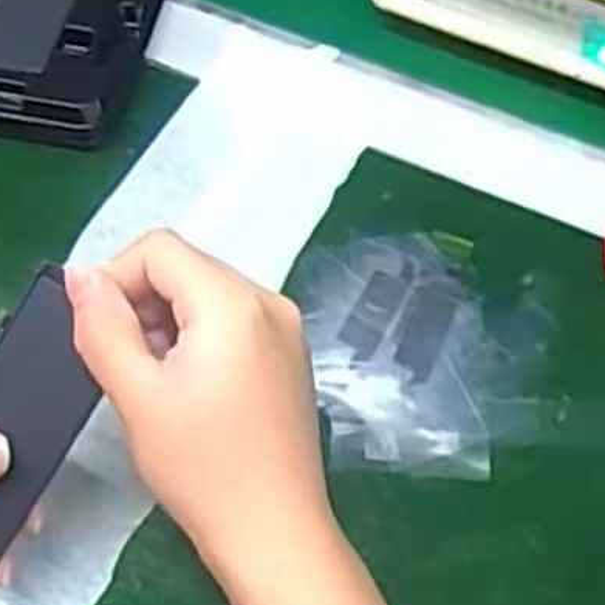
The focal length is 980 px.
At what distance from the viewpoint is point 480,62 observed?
1.591ft

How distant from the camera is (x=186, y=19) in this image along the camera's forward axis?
0.501 meters

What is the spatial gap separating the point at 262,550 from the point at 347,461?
103mm

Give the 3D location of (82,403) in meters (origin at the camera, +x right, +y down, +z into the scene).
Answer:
(-0.071, 0.033, 0.316)

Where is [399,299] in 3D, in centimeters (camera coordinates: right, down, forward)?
(4.1, -0.1, 41.5)

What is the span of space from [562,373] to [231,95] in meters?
0.204

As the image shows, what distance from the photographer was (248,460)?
0.923ft

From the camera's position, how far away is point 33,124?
44.2 centimetres

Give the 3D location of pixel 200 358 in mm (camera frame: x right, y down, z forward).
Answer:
(-30, 16, 289)

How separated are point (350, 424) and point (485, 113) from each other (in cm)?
18.1

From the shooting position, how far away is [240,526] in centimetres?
27.9

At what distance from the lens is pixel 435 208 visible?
44.5 cm

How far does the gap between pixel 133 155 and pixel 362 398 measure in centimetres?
16.1

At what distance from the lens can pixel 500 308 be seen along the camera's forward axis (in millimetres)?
418

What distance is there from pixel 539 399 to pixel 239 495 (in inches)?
6.38

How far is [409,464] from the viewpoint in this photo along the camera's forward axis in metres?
0.375

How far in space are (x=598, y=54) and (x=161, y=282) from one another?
265mm

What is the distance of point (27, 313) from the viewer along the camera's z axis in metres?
0.315
